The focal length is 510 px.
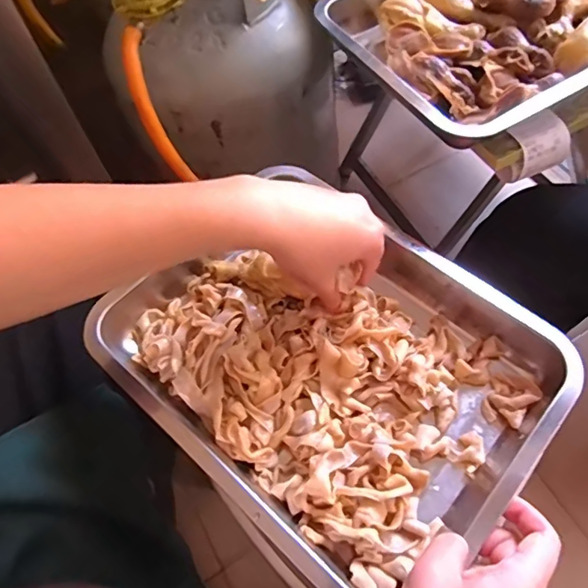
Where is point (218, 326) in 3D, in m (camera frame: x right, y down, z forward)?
(-0.065, 0.028, 0.454)

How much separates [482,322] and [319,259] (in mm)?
194

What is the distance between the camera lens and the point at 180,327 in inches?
18.10

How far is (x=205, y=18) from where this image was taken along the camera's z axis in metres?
0.612

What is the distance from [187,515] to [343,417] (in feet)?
1.861

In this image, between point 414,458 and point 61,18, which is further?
point 61,18

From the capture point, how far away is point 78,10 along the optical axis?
2.836 feet

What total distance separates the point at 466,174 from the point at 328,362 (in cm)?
87.8

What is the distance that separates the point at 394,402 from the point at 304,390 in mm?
77

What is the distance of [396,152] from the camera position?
116.3 centimetres

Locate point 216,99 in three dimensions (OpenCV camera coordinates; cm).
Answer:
(-9.4, -23.9, 62.8)

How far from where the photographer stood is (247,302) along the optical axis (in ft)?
1.552

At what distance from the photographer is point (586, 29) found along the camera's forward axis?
0.523 m

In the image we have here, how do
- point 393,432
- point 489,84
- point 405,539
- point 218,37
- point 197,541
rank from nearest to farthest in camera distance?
point 405,539 < point 393,432 < point 489,84 < point 218,37 < point 197,541

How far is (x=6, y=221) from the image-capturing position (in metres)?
0.303

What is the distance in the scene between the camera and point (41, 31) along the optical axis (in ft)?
2.927

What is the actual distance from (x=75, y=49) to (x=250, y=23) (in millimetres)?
462

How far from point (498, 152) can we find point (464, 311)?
15.5 centimetres

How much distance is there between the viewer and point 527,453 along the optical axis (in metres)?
0.358

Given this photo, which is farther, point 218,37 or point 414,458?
point 218,37

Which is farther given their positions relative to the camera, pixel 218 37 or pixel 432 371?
pixel 218 37

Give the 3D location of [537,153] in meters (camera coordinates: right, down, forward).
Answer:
(0.239, -0.138, 0.485)

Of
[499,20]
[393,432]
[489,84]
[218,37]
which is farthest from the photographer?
[218,37]
